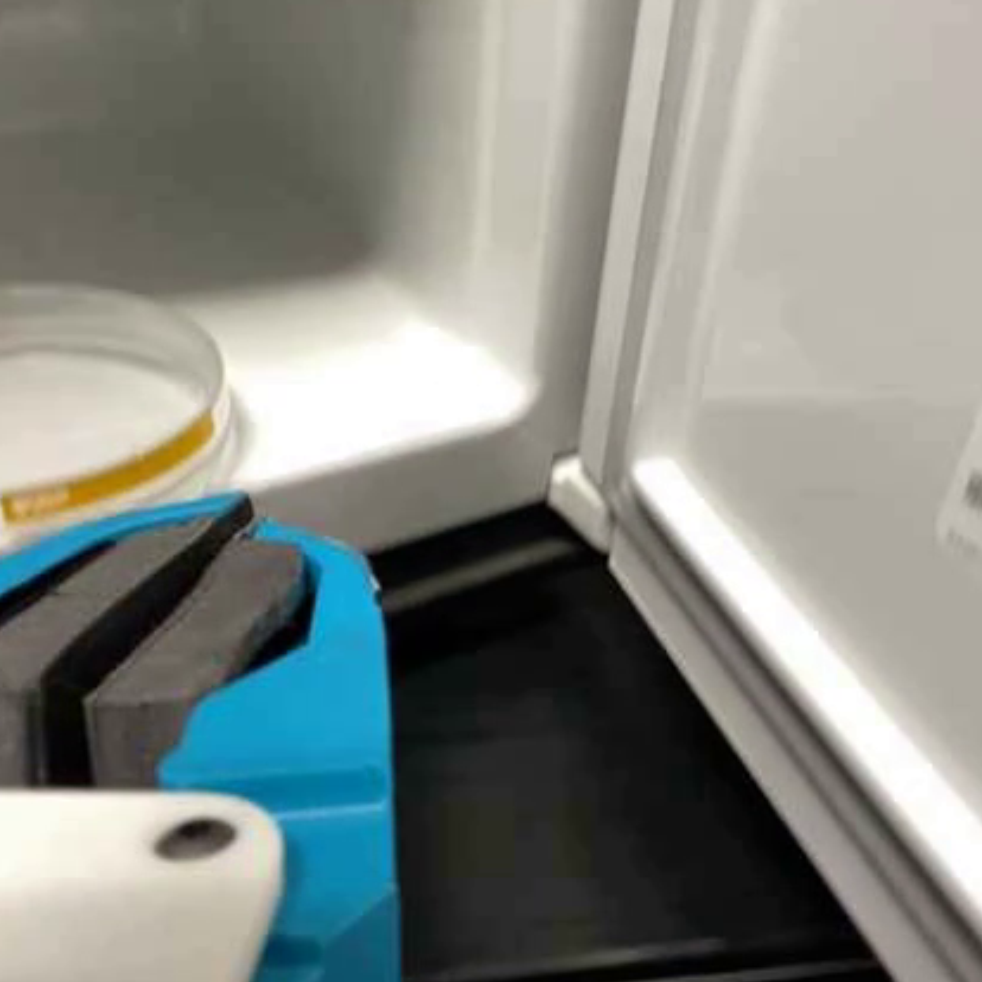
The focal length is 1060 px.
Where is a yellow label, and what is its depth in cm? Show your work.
Pixel: (27, 506)
Edge pixels: (6, 516), (213, 433)
Apparent span = sqrt((213 - 6)^2 + (516 - 433)^2) = 223 px
Real span: about 4.9 cm
Distance = focal length * real span / apparent span = 1060 * 4.9 / 223 = 23.3 cm
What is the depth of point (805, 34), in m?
0.199
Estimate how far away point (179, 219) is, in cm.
40.1
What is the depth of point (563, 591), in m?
0.371
